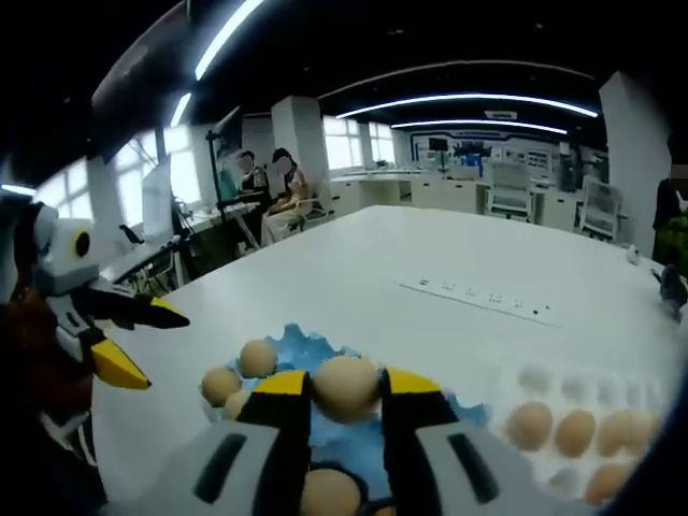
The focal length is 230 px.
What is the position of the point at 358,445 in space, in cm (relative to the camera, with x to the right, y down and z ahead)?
(0.8, 13.4, 12.9)

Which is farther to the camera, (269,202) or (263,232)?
(269,202)

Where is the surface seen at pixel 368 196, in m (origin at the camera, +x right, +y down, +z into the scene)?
(0.297, -0.995, 3.103)

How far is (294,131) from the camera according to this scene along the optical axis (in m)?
3.466

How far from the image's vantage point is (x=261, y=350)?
0.655ft

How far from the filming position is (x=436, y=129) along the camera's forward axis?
5.398 m

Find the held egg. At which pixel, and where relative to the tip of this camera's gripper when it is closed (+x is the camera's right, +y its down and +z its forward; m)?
[345,386], offset (-0.012, 0.004, -0.028)

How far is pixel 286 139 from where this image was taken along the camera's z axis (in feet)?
11.939

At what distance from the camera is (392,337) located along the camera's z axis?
26.7 cm

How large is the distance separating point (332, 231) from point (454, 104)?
5963 millimetres

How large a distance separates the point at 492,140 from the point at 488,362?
22.500 feet

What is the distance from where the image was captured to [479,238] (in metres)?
0.539

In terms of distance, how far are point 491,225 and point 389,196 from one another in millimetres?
2921

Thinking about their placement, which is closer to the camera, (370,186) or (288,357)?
(288,357)

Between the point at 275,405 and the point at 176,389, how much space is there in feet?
0.825

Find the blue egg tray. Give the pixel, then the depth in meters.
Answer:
(282,346), 0.247 meters

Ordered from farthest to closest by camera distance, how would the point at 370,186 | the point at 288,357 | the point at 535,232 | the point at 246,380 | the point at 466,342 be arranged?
the point at 370,186, the point at 535,232, the point at 466,342, the point at 288,357, the point at 246,380

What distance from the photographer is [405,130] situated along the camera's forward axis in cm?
585.8

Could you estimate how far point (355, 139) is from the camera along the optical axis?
5446mm

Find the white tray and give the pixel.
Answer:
(560, 389)
